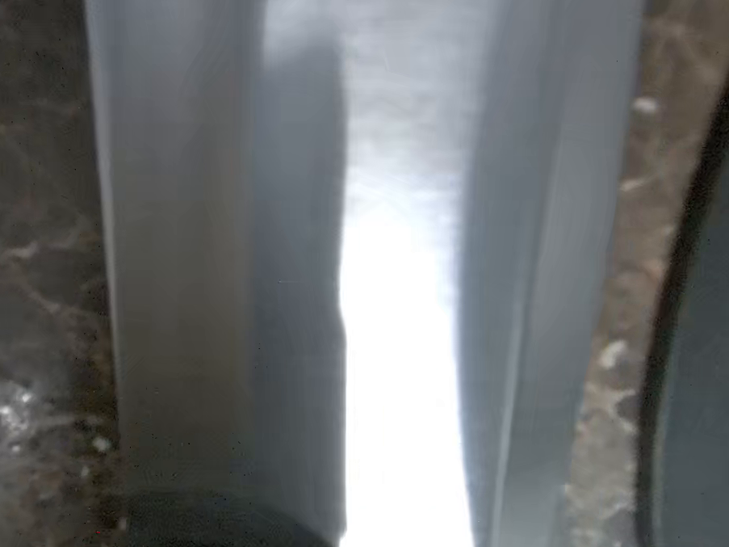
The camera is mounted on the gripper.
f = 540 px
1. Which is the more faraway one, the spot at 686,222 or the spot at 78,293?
spot at 686,222
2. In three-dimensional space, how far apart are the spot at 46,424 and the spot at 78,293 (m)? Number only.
0.021
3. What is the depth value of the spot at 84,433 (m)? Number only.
0.074
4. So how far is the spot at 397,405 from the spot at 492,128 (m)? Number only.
0.038
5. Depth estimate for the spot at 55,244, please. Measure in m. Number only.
0.068
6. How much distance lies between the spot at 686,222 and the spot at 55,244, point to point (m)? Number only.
0.088
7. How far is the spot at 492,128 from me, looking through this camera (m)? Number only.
0.081
